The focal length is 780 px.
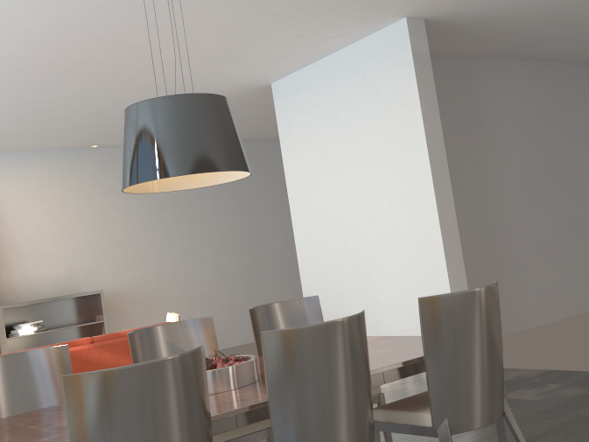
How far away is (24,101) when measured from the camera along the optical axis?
7842 mm

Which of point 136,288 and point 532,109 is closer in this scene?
point 532,109

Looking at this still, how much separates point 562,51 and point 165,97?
7.10 meters

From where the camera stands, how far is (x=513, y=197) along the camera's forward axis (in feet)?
29.0

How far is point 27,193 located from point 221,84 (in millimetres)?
3676

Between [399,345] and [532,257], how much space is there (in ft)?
18.5

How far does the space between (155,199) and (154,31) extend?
5.50m

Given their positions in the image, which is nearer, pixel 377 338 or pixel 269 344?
pixel 269 344

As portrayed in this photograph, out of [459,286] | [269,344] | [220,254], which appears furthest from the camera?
[220,254]

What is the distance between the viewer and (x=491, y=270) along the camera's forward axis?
8490 mm

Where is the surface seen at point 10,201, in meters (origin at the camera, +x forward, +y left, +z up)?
(10.35, 3.71, 0.26)

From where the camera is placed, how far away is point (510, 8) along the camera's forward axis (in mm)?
6950

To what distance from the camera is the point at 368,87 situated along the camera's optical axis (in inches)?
286

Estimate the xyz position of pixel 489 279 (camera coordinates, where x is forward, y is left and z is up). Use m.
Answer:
(8.46, -2.15, -0.65)

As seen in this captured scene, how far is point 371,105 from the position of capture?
23.9 feet

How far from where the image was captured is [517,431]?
3.38 m

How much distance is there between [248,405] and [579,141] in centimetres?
805

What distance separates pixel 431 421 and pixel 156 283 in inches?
335

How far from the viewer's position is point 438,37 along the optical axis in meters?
7.62

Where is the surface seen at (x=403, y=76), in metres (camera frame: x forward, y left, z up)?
(6.88, -0.97, 1.29)

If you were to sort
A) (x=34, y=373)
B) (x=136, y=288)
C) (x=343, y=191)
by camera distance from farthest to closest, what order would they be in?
(x=136, y=288) → (x=343, y=191) → (x=34, y=373)

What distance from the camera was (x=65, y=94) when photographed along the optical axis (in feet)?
25.6

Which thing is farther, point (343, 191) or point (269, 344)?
point (343, 191)
